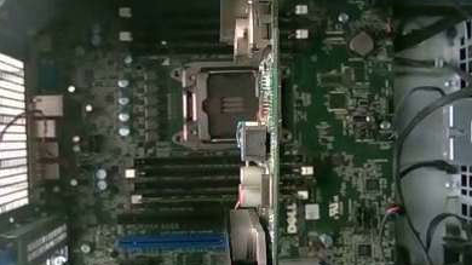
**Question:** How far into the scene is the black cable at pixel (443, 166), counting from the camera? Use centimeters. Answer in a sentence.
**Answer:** The distance between the lens and the black cable at pixel (443, 166) is 42.7 centimeters.

